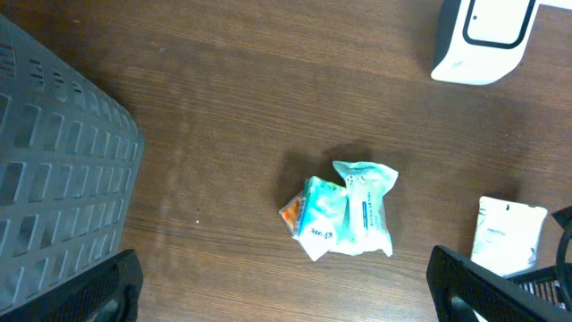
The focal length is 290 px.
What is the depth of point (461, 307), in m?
0.08
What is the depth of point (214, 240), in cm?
38.2
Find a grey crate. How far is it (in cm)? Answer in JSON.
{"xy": [72, 141], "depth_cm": 23.0}
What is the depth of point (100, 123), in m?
0.27
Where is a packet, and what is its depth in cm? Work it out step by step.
Position in the image: (370, 178)
Opposite edges: (363, 252), (365, 162)
Apparent size = √((365 - 363)² + (252 - 162)²) = 90 px
Physical size ≈ 10.9 cm
Depth = focal length · physical size / apparent size = 290 · 10.9 / 90 = 35.1 cm
